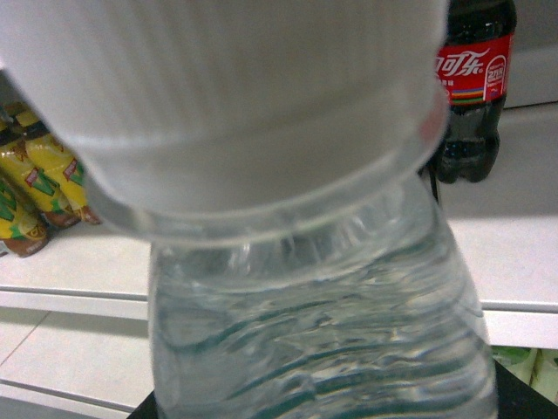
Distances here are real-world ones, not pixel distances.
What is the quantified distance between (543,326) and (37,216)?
71.2cm

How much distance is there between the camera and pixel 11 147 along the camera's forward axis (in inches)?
21.29

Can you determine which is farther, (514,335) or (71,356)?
(71,356)

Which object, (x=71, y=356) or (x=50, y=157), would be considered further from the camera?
(x=71, y=356)

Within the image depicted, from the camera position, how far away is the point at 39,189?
573 millimetres

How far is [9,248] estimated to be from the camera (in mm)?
583

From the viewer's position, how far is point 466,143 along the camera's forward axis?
1.233 ft

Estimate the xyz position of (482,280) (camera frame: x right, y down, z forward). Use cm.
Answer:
(18.0, 5.8, 31.5)

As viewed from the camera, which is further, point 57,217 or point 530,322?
point 57,217

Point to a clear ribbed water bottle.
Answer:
(323, 323)

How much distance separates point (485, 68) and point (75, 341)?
0.893 m

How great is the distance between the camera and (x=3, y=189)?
0.543 metres

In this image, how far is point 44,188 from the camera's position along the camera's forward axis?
575 mm

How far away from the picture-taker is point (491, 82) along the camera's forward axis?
0.335 m

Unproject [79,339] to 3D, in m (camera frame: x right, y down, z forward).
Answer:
(-0.456, 0.271, 0.770)

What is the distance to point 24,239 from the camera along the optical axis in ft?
1.901

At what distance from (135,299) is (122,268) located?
0.277ft

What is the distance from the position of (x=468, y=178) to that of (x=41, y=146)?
0.596 metres
